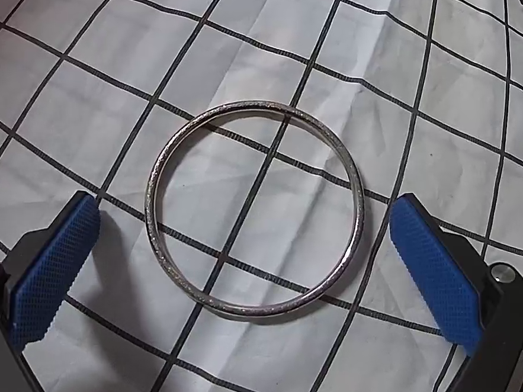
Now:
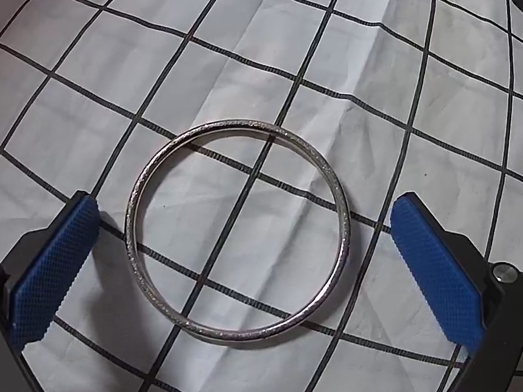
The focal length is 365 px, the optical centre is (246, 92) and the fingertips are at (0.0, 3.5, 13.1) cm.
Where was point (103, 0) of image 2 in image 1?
out of view
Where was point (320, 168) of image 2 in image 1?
[334, 148]
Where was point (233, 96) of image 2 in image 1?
[248, 79]
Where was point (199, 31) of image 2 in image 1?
[213, 15]
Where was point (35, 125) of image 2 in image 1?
[48, 108]
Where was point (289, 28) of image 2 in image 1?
[300, 14]
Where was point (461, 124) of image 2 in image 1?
[462, 109]
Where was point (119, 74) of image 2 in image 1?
[133, 56]
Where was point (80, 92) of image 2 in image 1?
[95, 74]
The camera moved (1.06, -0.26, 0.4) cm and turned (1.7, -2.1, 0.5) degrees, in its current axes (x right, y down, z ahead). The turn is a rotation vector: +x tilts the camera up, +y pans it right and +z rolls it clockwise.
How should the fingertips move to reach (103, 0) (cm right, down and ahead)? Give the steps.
Match in image 1: out of view, so can't triangulate
Estimated depth: about 15.8 cm
Right of the camera: about -6.7 cm
Down from the camera: about -4.3 cm
Offset = (right, down, depth) - fingertips = (-6.7, -4.3, 15.8) - (0.0, 3.5, 13.1) = (-6.7, -7.8, 2.7) cm
Would the fingertips close on that exact spot? no
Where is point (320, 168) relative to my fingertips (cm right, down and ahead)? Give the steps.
Match in image 1: (334, 148)
Lens distortion: small
Without the rotation = (334, 148) rotated by (-1.7, 2.1, -0.5) degrees = (349, 159)
Parallax in x = 349 - 320 = 29 px
Pixels from centre = 349 - 246 = 103 px
Depth = (focal length * move right - pixels from centre * move ahead) / parallax = (365 * 1.06 - 103 * 0.4) / 29 = (386.9 - 41.2) / 29 = 345.7 / 29 = 11.9 cm
Right of the camera: about 2.5 cm
Down from the camera: about 2.6 cm
Offset = (right, down, depth) - fingertips = (2.5, 2.6, 11.9) - (0.0, 3.5, 13.1) = (2.5, -0.9, -1.2) cm
Would the fingertips close on that exact spot? maybe
